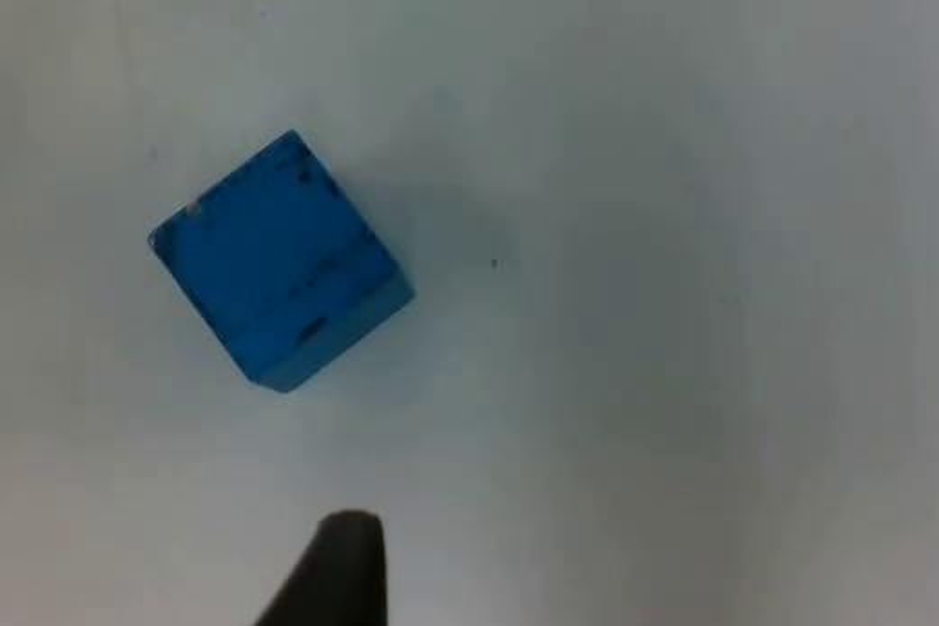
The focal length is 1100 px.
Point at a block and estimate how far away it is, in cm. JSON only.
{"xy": [280, 260], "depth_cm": 28.8}
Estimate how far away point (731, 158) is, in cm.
33.5
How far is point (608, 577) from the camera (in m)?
0.315
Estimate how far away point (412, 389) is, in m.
0.329
